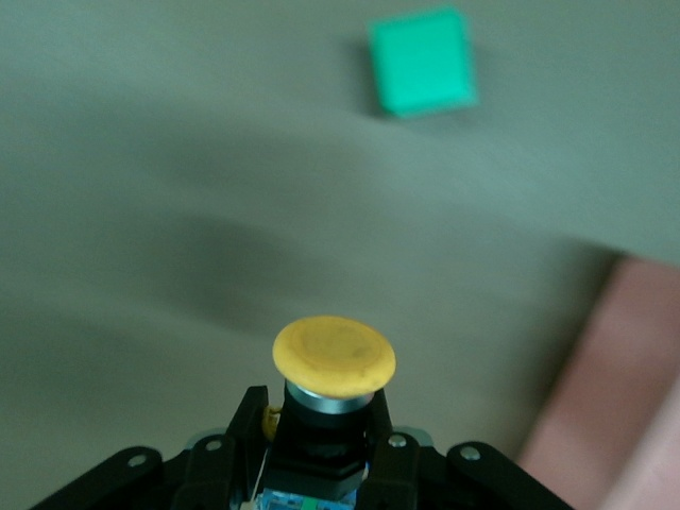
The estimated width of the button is 4.0 centimetres.
